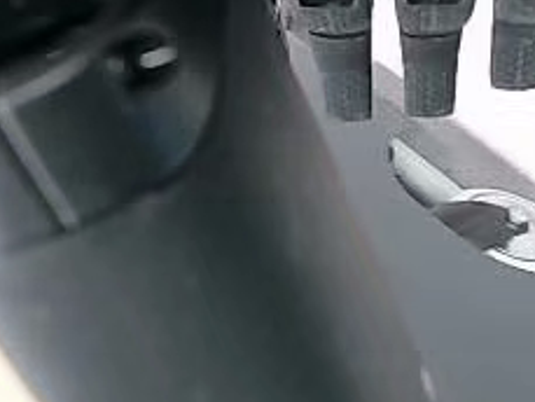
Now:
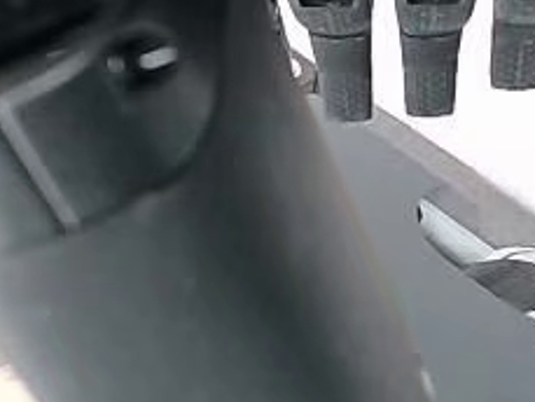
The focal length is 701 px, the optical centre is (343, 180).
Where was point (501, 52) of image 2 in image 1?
on the gripper
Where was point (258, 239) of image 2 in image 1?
on the gripper
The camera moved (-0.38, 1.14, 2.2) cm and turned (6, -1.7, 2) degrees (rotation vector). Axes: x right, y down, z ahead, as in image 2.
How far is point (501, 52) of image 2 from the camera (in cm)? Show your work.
In image 1: it moves with the camera, so can't triangulate
Depth by eye ≈ 17.9 cm
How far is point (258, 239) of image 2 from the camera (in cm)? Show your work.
In image 1: it moves with the camera, so can't triangulate
Depth by eye ≈ 5.9 cm
